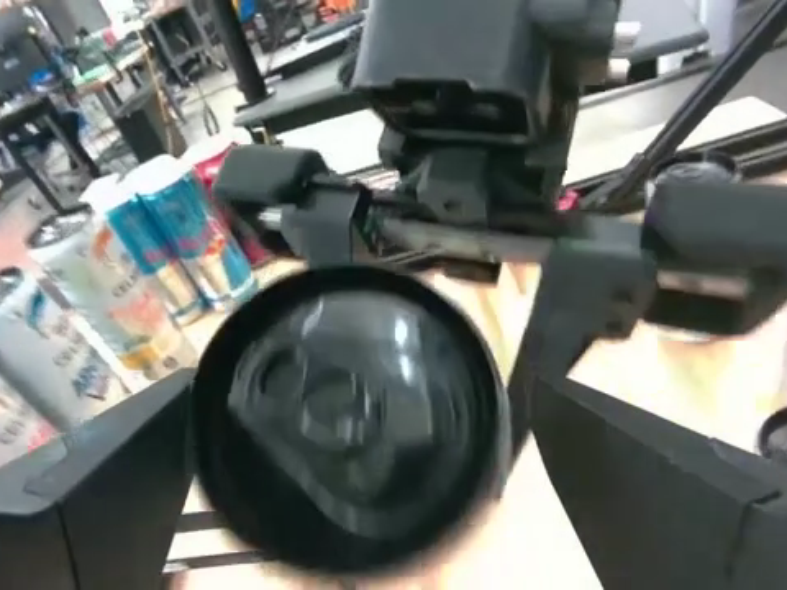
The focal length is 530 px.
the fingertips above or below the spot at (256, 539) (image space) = above
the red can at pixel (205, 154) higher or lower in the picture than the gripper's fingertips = higher
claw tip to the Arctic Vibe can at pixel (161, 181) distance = 385 millimeters
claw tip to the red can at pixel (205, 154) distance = 428 millimeters
